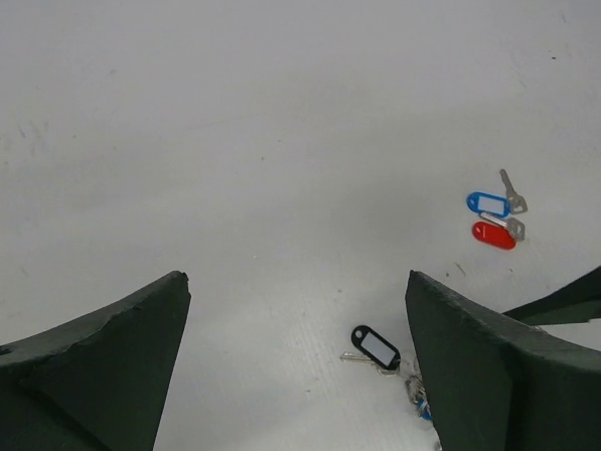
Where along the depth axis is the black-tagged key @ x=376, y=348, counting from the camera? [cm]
34.3
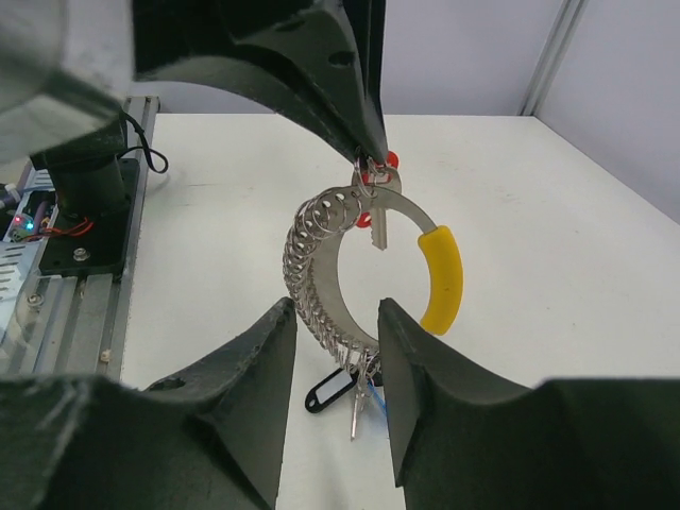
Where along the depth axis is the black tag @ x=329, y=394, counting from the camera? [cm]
31.7
